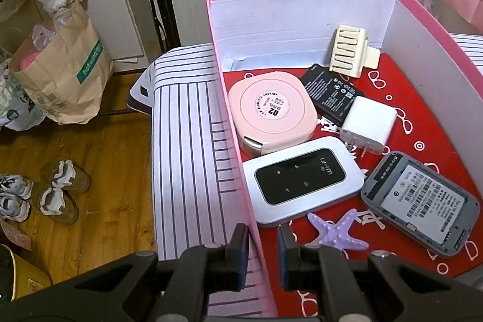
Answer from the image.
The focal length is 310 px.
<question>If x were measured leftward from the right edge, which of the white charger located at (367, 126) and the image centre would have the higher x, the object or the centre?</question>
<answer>the centre</answer>
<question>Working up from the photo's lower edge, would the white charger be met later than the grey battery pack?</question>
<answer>yes</answer>
